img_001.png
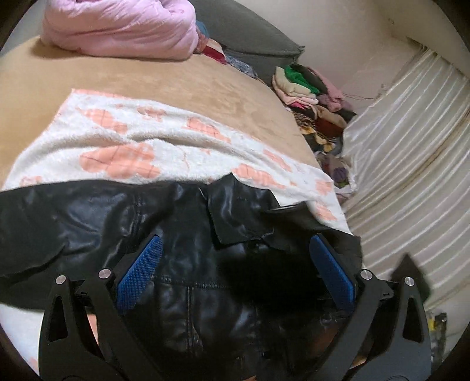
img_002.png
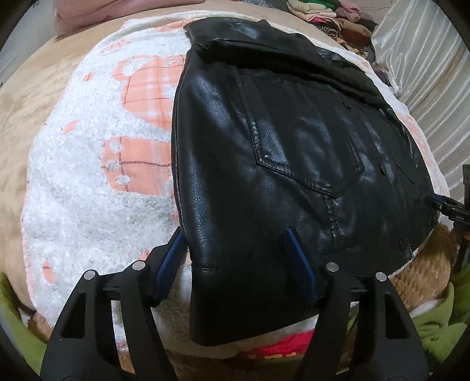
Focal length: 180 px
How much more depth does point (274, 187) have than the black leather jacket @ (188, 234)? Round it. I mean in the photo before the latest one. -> About 9 inches.
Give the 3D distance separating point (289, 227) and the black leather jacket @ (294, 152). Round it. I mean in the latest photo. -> roughly 2 inches
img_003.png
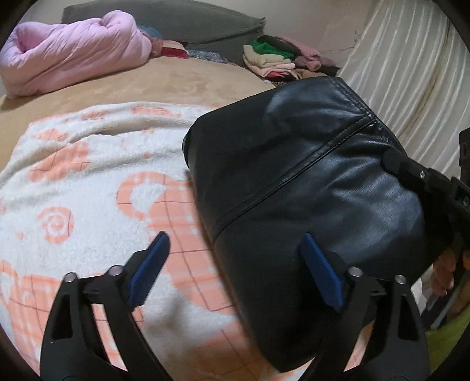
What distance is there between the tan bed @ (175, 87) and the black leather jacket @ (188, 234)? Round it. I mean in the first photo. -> roughly 21 inches
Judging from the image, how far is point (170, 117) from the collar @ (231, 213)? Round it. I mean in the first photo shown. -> Best guess: 11 inches.
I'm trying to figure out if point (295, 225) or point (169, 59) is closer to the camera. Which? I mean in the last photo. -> That would be point (295, 225).
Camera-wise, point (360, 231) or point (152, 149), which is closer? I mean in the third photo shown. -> Point (360, 231) is nearer the lens.
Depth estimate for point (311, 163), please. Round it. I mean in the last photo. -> It's roughly 5 inches from the lens.
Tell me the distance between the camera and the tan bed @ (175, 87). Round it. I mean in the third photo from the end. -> Looks like 21 inches.
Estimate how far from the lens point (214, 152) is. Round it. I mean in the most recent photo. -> 7 inches from the camera.
